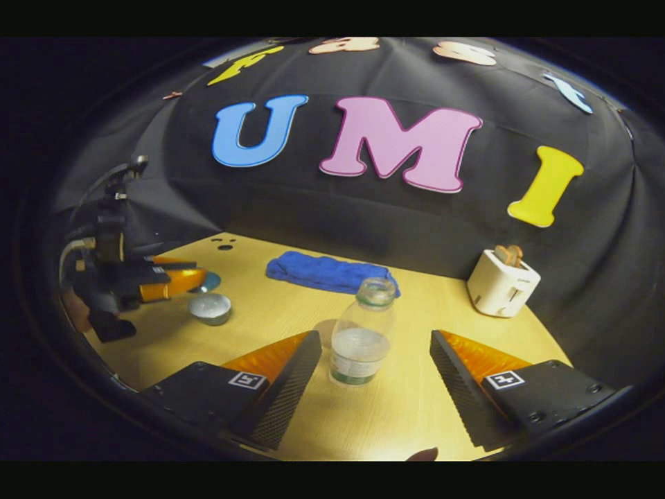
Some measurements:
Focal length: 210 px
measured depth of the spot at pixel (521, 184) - 36 cm
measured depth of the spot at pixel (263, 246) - 73 cm
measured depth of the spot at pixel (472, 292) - 51 cm
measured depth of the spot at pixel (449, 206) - 49 cm
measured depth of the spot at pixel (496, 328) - 38 cm
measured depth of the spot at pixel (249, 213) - 67 cm
